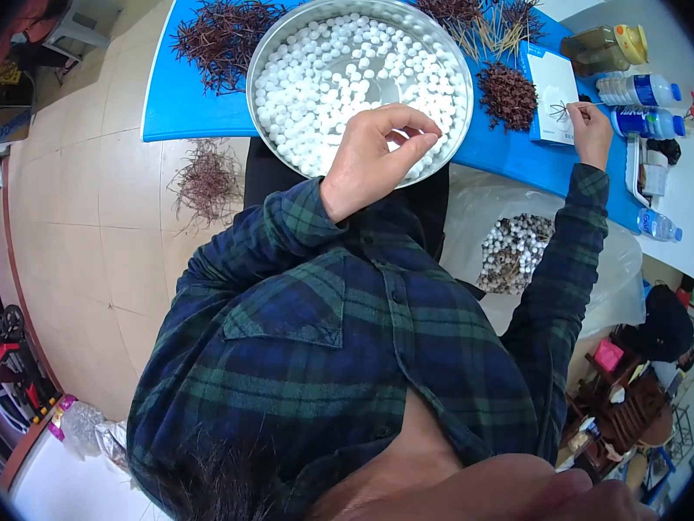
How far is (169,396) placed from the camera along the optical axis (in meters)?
0.134

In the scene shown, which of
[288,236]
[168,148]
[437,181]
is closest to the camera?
[288,236]

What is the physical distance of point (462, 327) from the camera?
19.7 cm

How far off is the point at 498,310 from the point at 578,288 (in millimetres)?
332

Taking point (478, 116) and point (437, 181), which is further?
point (437, 181)

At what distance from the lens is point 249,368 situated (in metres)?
0.157

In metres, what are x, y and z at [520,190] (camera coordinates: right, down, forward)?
(0.314, -0.125, 0.398)

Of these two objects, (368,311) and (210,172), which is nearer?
(368,311)

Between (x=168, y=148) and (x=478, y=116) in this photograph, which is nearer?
(x=478, y=116)

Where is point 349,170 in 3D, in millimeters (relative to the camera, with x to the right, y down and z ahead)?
(2, -75, 214)

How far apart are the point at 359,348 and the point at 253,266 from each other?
152mm

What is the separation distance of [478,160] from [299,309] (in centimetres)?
33.8

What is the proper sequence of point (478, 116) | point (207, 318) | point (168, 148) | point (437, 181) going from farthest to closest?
point (168, 148) > point (437, 181) > point (478, 116) > point (207, 318)

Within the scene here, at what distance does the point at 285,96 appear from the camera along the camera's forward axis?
28.8cm

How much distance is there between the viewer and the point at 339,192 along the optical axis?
0.222 m

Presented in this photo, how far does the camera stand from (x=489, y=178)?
460 mm

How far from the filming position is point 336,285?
0.200 m

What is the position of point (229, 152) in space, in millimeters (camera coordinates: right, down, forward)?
(-475, -439, 945)

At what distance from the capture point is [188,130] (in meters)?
0.311

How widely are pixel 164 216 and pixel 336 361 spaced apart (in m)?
1.218

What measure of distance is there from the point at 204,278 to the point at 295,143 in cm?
19.5

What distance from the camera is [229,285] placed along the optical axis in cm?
26.7

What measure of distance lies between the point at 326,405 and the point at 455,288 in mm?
153
